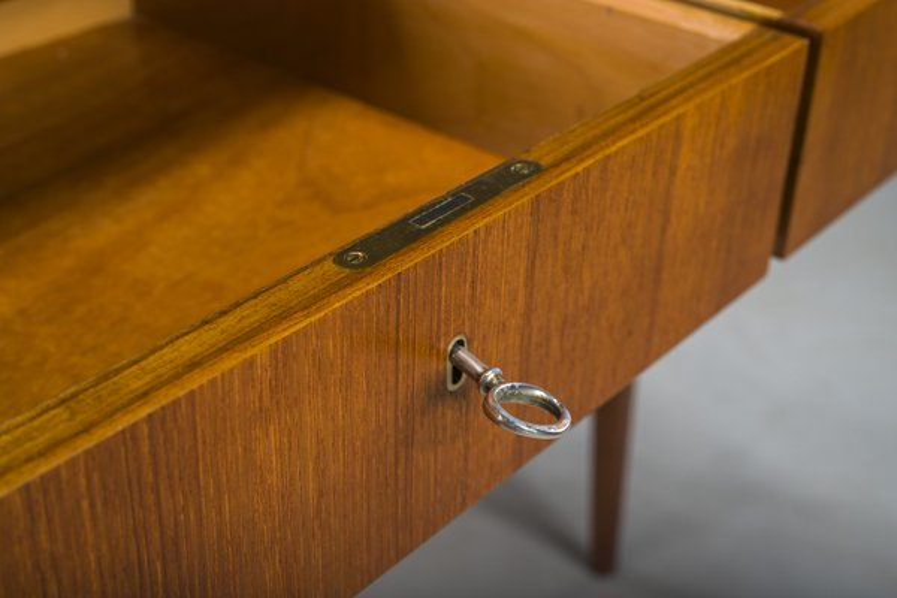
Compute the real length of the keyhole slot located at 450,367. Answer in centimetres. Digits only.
1.8
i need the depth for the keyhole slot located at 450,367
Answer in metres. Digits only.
0.650
